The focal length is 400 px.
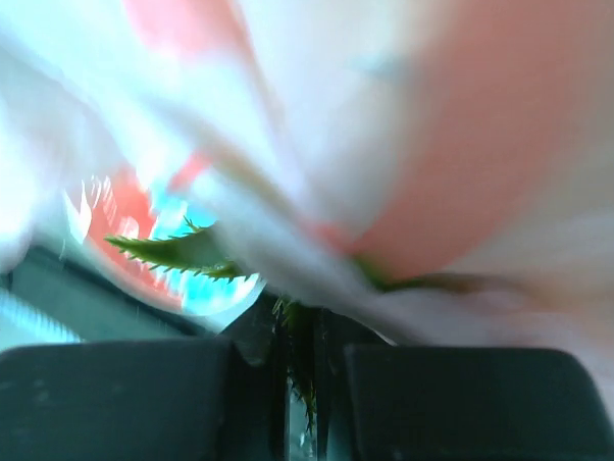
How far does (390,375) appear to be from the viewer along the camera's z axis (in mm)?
36

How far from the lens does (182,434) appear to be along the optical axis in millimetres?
35

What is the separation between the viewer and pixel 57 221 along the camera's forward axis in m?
0.416

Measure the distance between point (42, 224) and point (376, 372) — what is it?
1.581 ft

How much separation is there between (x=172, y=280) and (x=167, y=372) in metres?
0.337

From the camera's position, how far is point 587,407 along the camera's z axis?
0.031 m

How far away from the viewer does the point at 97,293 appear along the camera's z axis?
44.8cm

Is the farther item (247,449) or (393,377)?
(247,449)

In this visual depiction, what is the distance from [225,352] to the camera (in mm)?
41

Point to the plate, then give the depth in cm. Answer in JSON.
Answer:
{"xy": [204, 289], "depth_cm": 34.1}

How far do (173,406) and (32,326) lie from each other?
605 mm

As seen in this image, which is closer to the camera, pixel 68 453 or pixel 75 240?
pixel 68 453

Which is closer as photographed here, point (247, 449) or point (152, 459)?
point (152, 459)

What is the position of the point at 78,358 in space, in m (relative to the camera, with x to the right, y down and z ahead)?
(-0.020, 0.011, 0.034)

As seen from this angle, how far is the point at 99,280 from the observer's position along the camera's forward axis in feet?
1.441

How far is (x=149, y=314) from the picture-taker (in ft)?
1.417

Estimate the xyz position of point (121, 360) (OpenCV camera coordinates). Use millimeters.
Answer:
(-16, 11, 34)
